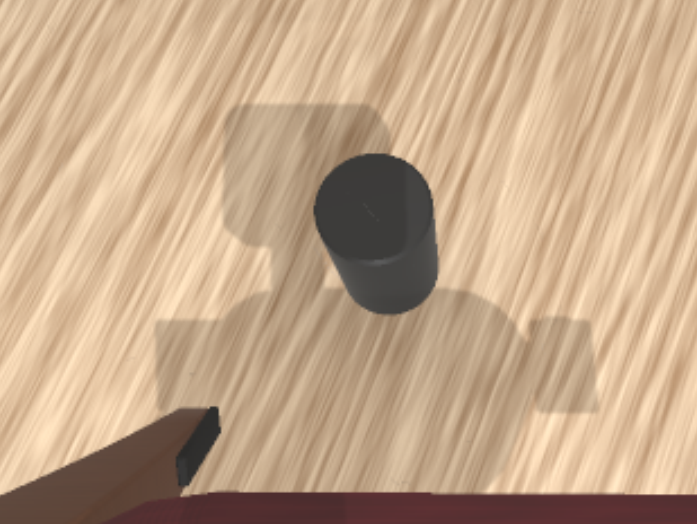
How far off is the cylinder seen at 380,231 from pixel 95,7? Give it in millimetres. Leave out the unit.
178

Distance, pixel 549,276 to pixel 265,118? Give it in millimetres. Leave out the unit.
122

The cylinder seen at 380,231: less than 500 mm from camera? True or false?
True

Distance between pixel 400,488 and pixel 677,71 please
Give it in millimetres. Leave out the unit.
185

